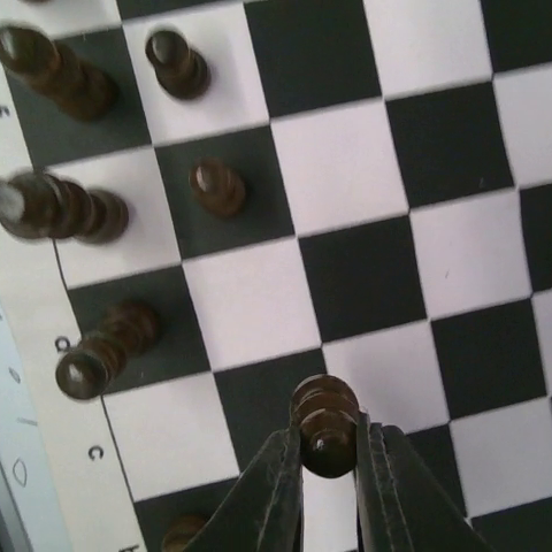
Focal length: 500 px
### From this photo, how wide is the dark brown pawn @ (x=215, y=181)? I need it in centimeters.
roughly 1.3 centimetres

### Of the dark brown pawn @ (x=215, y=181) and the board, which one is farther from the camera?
It would be the board.

